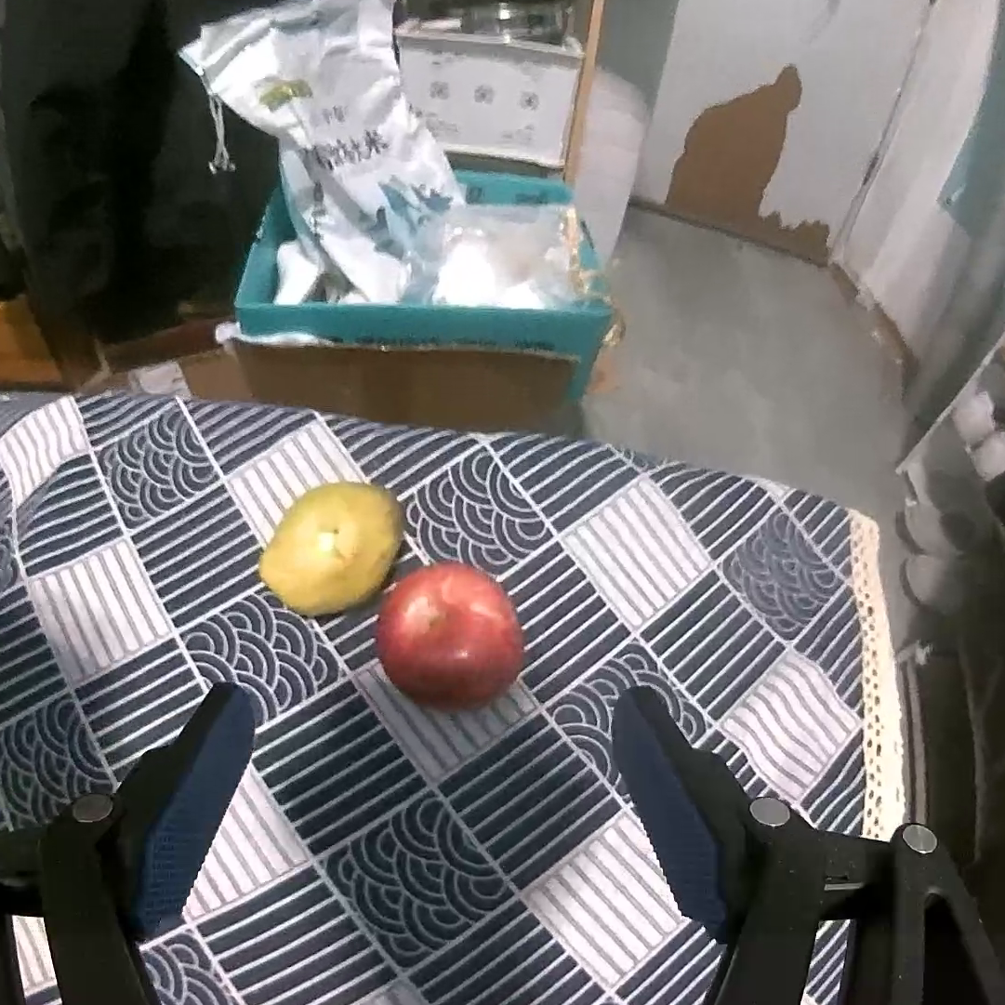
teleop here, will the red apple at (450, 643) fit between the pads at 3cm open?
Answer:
no
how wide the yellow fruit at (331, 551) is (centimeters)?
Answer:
6cm
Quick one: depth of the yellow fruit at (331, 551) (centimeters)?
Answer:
27cm
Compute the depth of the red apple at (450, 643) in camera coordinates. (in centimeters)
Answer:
25cm
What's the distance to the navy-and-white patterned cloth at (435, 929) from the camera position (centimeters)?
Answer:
23cm
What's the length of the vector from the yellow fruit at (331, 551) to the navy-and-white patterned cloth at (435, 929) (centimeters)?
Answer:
19cm
